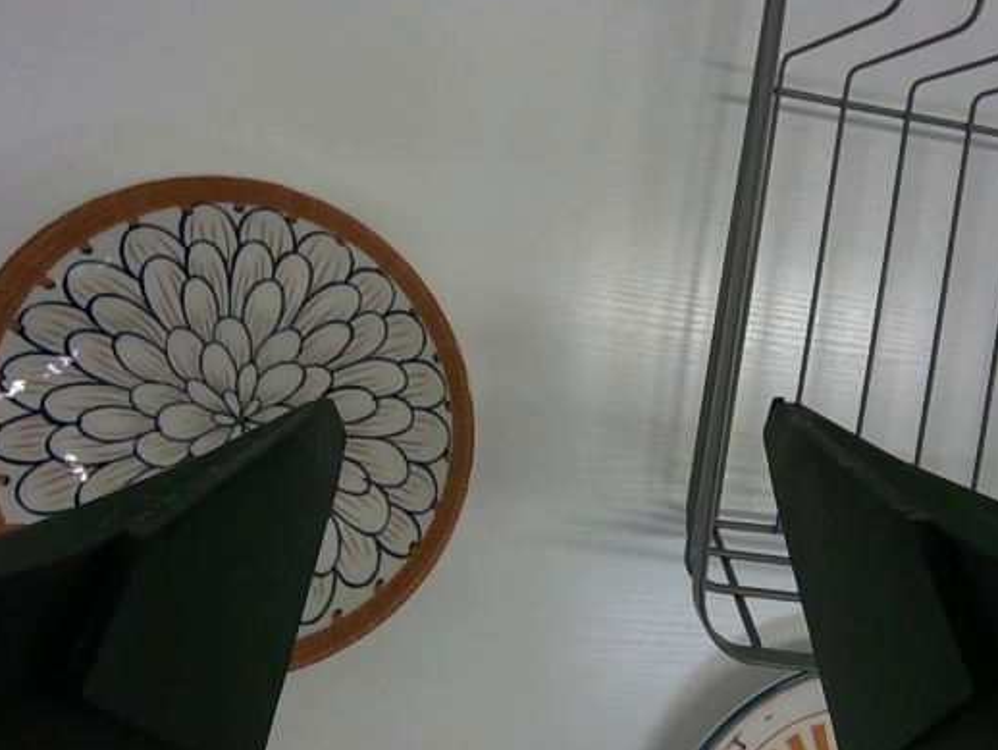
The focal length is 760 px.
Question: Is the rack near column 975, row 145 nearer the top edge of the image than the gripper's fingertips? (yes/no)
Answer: Yes.

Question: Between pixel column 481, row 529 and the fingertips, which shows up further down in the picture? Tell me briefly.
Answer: Pixel column 481, row 529 is further down in the picture.

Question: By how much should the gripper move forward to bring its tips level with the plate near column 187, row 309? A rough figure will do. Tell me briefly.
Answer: 129 mm.

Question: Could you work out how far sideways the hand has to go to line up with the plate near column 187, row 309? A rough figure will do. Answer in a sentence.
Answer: It's 160 mm left.

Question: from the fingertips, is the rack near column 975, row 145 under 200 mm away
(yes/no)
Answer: No

